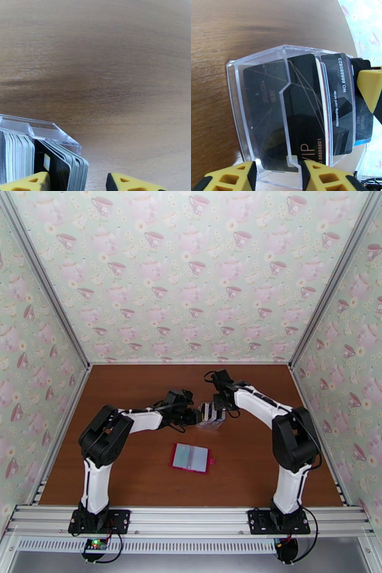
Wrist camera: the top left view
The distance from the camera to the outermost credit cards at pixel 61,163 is 85 mm.
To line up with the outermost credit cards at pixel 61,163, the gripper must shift left.
